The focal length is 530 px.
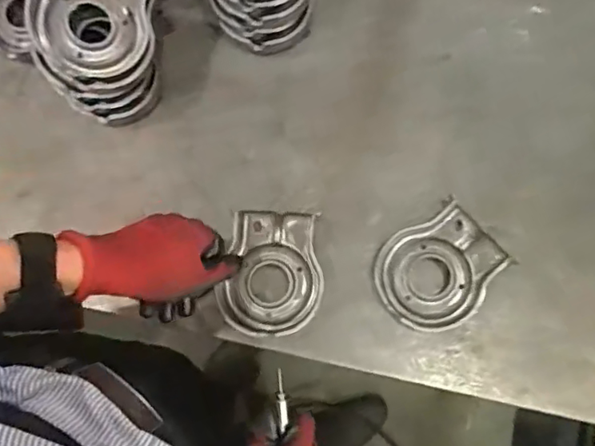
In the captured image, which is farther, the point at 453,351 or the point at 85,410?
the point at 453,351

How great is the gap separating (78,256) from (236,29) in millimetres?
300

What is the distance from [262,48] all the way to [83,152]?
22.5cm

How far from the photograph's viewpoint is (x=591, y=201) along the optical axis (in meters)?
0.52

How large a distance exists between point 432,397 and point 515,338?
72.9 cm

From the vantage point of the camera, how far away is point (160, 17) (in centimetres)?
58.7

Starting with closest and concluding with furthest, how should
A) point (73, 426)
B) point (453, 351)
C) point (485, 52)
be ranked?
point (73, 426), point (453, 351), point (485, 52)

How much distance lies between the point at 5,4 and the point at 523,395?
68.5 centimetres

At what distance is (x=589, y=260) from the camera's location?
1.670 ft

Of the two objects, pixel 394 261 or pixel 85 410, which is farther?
pixel 394 261

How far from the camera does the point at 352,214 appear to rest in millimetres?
533

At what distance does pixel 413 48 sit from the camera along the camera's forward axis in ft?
1.86

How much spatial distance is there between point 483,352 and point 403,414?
2.458 feet

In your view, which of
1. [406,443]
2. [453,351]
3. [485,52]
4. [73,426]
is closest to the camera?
[73,426]

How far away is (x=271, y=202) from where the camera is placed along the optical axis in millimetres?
545

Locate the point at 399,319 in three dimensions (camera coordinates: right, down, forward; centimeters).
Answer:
(9.7, 9.2, 48.8)

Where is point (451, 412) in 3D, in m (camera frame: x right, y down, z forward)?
(0.351, 0.430, 1.152)

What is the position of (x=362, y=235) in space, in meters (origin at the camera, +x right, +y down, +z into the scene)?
(0.067, 0.013, 0.528)

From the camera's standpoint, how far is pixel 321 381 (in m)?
1.21

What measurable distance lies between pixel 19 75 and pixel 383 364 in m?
0.50

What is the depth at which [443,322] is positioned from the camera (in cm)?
49.2

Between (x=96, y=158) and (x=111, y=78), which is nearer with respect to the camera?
(x=111, y=78)

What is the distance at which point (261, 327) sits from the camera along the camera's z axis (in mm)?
508
